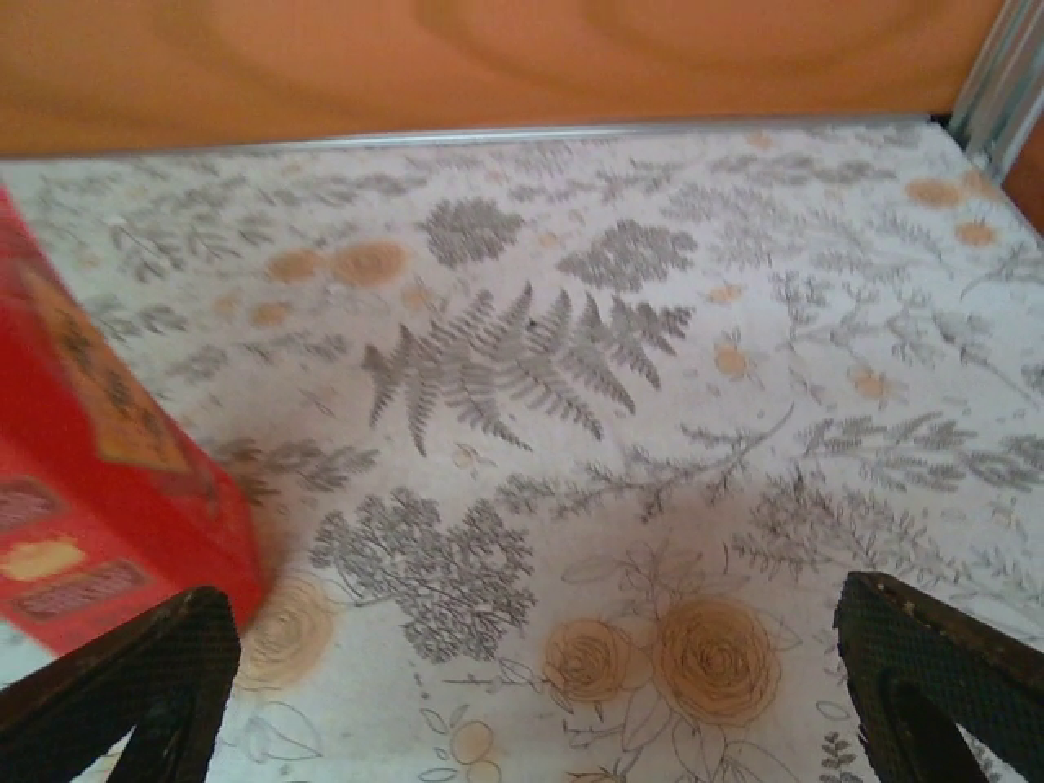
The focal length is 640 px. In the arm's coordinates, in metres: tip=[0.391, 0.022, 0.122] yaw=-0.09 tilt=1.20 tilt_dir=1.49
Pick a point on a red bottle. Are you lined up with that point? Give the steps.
Red bottle: pixel (98, 473)
Going straight down, the gripper lands at: (550, 778)
Offset right in the picture ~ -0.103 m
Offset up in the picture ~ 0.046 m
Picture right, in the arm's axes = (cos(yaw), sin(yaw)) = (cos(-0.09), sin(-0.09)) = (0.996, -0.090)
Picture up, in the arm's axes = (-sin(yaw), cos(yaw)) = (0.090, 0.996)
Move = offset right * picture right + offset up * picture up = -0.103 * (0.996, -0.090) + 0.046 * (0.090, 0.996) = (-0.098, 0.055) m
Target = tip + move = (0.391, 0.022) + (-0.098, 0.055) = (0.293, 0.077) m
Distance to move = sqrt((-0.098)**2 + 0.055**2) = 0.112 m
Lined up (within 0.02 m)? 0.112 >= 0.02, so no
